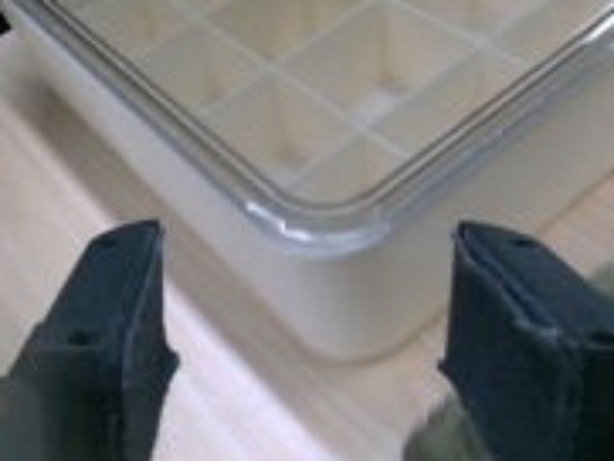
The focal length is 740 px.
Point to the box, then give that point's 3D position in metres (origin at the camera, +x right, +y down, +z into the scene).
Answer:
[340, 45], at (0.014, -0.082, 0.331)

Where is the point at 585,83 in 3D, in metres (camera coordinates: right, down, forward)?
(0.086, -0.046, 0.237)

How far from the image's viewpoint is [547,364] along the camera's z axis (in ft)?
0.240

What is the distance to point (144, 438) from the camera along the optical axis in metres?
0.081

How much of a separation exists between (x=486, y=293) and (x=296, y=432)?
0.181 metres

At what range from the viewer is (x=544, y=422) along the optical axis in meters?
0.075

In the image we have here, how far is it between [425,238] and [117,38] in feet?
0.726

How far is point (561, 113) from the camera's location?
239mm

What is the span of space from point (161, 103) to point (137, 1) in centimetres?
15.4

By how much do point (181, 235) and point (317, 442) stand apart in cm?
11.4

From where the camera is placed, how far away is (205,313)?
292 mm

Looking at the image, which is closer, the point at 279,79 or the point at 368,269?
the point at 368,269

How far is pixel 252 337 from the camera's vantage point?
0.282 metres

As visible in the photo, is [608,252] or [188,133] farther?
[608,252]

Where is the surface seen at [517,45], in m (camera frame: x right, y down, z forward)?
(0.086, -0.076, 0.311)

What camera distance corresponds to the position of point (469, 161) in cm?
21.9

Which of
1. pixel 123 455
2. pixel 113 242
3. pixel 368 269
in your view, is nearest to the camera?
pixel 123 455

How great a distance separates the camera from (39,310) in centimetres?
30.8
